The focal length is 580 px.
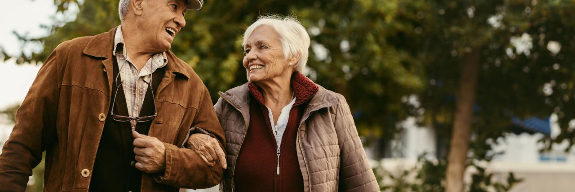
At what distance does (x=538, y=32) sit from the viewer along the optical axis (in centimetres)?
696

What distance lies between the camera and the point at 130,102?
2.56 m

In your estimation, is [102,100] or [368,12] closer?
[102,100]

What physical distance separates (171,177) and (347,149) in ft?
3.29

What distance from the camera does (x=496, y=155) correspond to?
7.57 m

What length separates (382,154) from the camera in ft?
47.7

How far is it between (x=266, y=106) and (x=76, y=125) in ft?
3.43

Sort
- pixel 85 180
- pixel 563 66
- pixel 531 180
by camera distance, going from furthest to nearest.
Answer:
pixel 531 180 → pixel 563 66 → pixel 85 180

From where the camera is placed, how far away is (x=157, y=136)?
8.43ft

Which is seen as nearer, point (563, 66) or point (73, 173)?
point (73, 173)

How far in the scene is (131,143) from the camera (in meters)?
2.54

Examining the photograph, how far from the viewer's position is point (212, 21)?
287 inches

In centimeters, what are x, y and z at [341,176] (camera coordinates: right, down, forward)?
(29, 43, 311)

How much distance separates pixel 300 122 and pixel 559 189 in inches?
424

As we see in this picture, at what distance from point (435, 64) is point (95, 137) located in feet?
20.9

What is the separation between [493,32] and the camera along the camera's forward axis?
6.75 meters

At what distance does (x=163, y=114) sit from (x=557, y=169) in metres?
11.7

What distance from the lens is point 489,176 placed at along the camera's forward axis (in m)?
7.47

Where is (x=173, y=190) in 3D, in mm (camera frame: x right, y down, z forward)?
(-540, 446, 2727)

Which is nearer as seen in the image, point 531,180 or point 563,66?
point 563,66

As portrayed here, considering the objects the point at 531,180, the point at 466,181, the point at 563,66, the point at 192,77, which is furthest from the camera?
the point at 531,180

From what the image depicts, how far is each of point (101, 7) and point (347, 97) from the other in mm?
3660

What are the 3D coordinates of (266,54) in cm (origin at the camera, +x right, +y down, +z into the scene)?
(-11, -22, 310)
